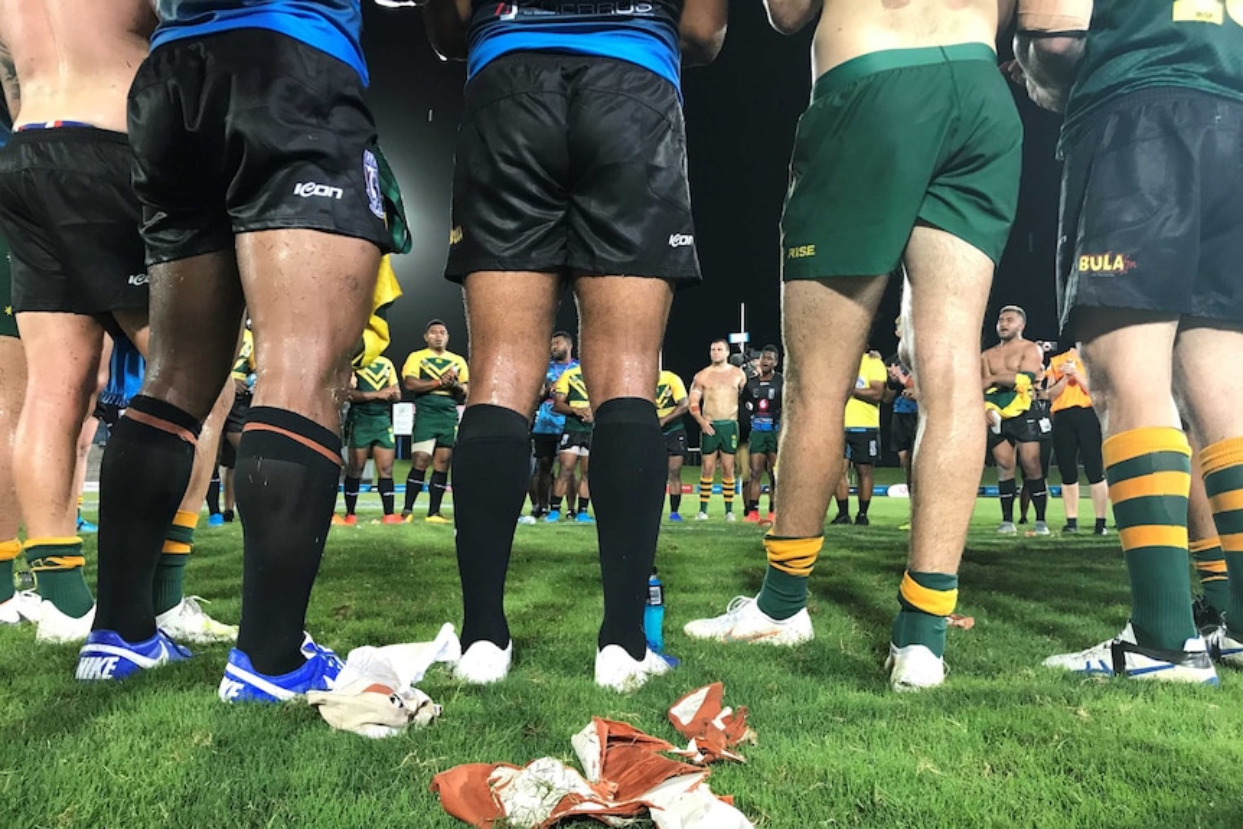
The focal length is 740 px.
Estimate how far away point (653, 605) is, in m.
1.972
